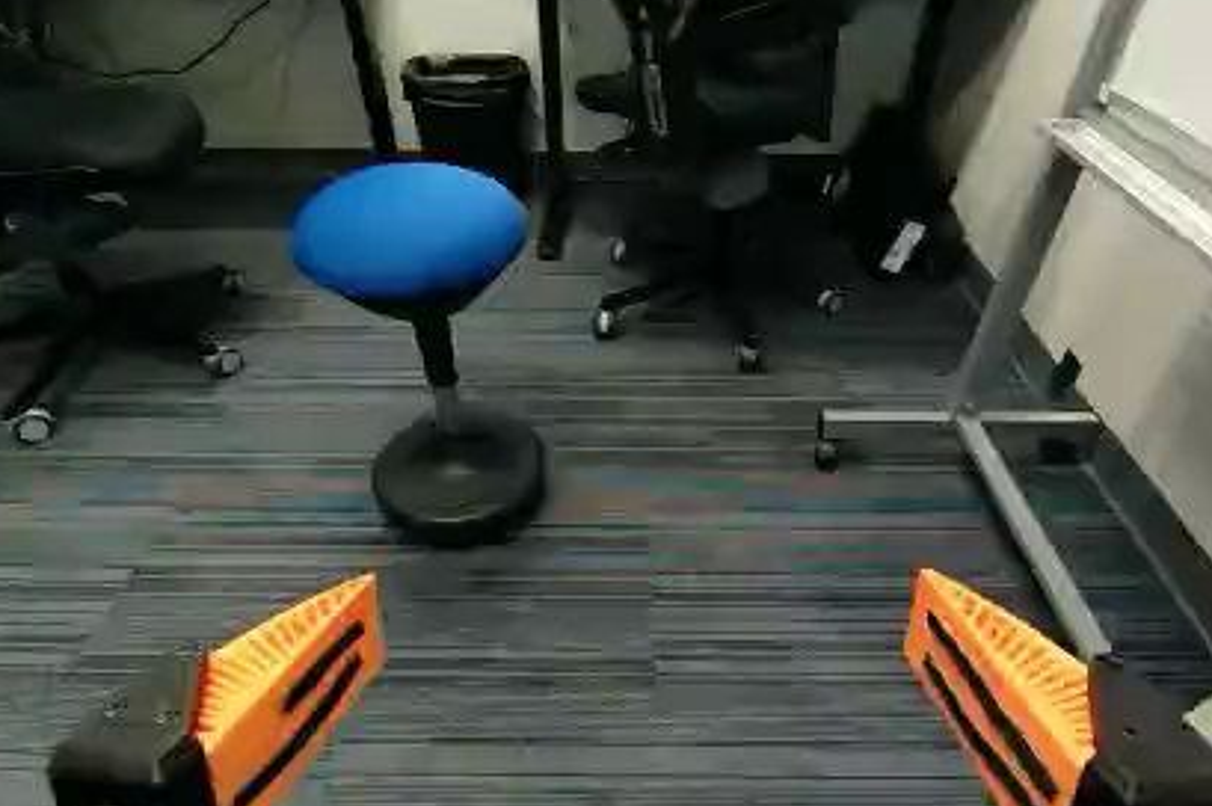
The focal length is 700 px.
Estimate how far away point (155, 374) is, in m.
1.65
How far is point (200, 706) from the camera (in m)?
0.13
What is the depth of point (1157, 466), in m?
1.25
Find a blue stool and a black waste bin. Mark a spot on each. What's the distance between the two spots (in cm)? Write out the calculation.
Blue stool: at (407, 238), depth ≈ 92.1 cm
Black waste bin: at (466, 99), depth ≈ 210.5 cm
Difference in the image plane ≈ 77.4 cm
Depth difference = 210.5 − 92.1 = 118.4 cm
Total distance = √(difference in the image plane² + depth difference²) = √(77.4² + 118.4²) = 141.5 cm
